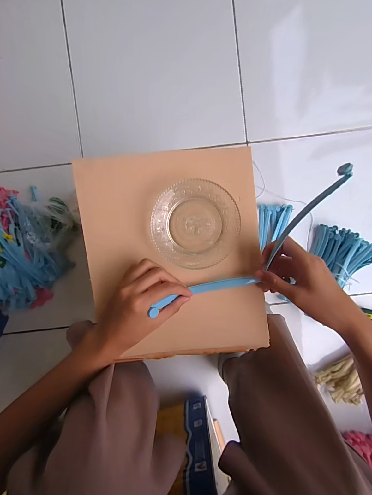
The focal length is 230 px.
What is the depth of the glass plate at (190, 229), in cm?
30.8
